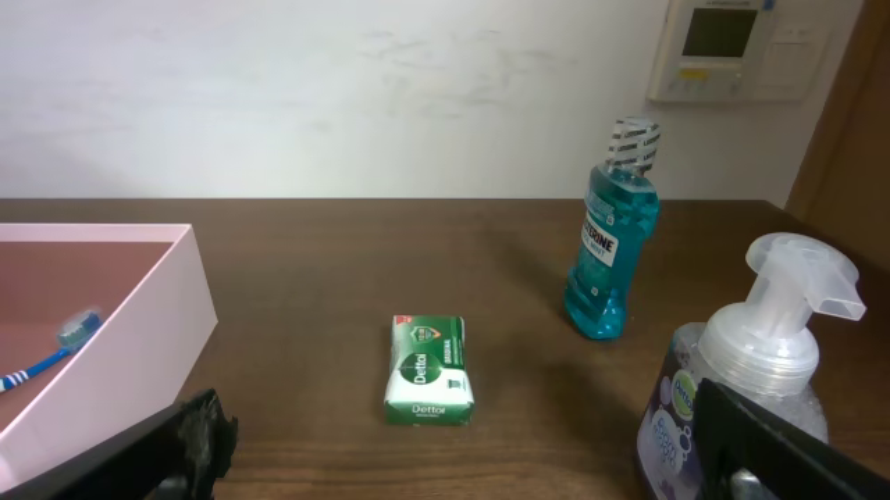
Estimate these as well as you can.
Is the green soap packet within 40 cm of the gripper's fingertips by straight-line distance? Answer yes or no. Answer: yes
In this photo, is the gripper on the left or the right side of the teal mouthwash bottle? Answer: left
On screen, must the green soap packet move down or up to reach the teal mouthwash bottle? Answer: up
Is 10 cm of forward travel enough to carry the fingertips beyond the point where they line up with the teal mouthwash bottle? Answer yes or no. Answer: no
